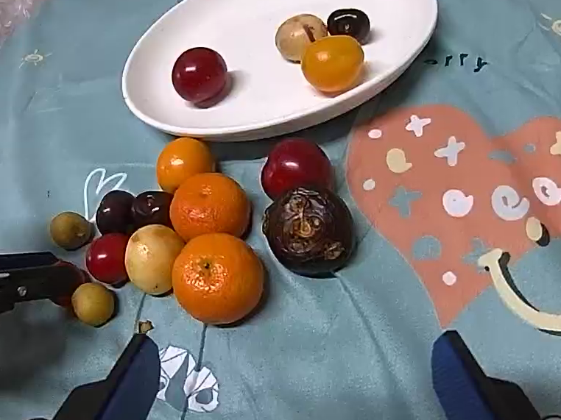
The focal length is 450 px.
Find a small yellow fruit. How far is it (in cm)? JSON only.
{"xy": [93, 304], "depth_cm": 24.1}
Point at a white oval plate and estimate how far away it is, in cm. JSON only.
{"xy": [237, 15], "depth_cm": 39.7}
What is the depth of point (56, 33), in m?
0.53
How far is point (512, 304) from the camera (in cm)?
19.2
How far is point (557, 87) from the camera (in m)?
0.25
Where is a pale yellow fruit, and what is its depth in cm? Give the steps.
Pixel: (151, 251)
Endpoints: (142, 289), (161, 225)
Size in the image = √((161 − 142)² + (289 − 225)²) = 67 px
Actual size ≈ 3.7 cm
Depth = focal length × actual size ÷ size in the image = 450 × 3.7 ÷ 67 = 24.9 cm
